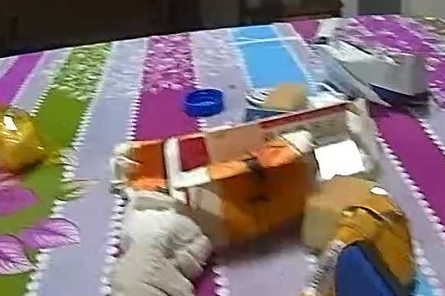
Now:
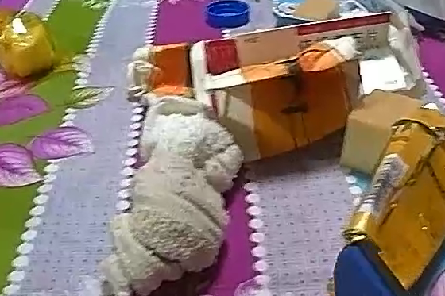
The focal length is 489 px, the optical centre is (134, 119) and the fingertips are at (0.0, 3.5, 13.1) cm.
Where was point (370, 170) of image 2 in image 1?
[322, 252]
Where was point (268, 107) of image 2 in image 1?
[234, 197]
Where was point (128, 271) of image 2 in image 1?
out of view
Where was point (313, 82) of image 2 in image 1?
[273, 175]
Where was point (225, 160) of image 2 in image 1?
[194, 250]
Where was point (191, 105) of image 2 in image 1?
[164, 200]
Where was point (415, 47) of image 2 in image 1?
[374, 128]
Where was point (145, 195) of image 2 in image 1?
[122, 284]
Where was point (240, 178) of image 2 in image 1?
[209, 264]
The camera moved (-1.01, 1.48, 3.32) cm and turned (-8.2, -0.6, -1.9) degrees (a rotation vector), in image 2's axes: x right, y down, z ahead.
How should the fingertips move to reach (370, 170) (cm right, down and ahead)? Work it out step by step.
In image 1: (322, 252)
Lens distortion: too large to triangulate
Depth: about 23.4 cm
Right of the camera: about 12.4 cm
Down from the camera: about 2.7 cm
Offset = (right, down, depth) - fingertips = (12.4, 2.7, 23.4) - (0.0, 3.5, 13.1) = (12.4, -0.8, 10.3) cm
Between the fingers? no
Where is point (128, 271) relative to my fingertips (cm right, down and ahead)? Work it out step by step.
In image 1: out of view, so can't triangulate
Depth: about 18.7 cm
Right of the camera: about -0.3 cm
Down from the camera: about 6.0 cm
Offset = (right, down, depth) - fingertips = (-0.3, 6.0, 18.7) - (0.0, 3.5, 13.1) = (-0.3, 2.5, 5.6) cm
Between the fingers? no
